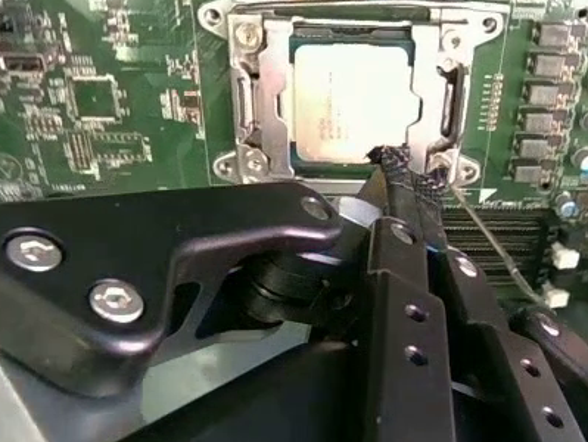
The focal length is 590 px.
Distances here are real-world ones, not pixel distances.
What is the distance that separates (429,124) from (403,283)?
0.122 meters

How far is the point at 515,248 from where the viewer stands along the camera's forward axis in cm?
23.6

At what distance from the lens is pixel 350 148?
213 mm

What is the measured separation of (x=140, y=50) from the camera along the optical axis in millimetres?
209

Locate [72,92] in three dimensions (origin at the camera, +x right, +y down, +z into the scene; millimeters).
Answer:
(-79, -46, 219)

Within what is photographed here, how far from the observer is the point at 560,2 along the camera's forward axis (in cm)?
19.0

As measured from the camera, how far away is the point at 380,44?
0.639ft

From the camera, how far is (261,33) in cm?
19.7

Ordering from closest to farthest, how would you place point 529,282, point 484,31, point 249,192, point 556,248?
1. point 249,192
2. point 484,31
3. point 556,248
4. point 529,282

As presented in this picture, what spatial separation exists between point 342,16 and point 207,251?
0.130 m

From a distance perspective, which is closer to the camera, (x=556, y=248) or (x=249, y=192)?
(x=249, y=192)

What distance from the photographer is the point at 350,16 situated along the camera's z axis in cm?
19.5

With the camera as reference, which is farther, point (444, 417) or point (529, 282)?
point (529, 282)

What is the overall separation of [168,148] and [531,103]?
0.135 meters

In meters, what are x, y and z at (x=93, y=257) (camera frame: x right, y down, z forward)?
(-0.026, 0.005, 0.078)

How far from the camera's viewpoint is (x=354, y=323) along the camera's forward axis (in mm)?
97

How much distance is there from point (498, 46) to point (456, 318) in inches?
5.11

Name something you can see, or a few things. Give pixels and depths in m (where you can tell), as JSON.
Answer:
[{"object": "thin wire lever", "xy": [501, 252]}, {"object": "green circuit board", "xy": [74, 106], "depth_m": 0.222}, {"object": "chip", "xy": [351, 103], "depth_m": 0.205}, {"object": "socket", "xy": [326, 28], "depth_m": 0.196}, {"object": "cover", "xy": [270, 84], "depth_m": 0.205}]
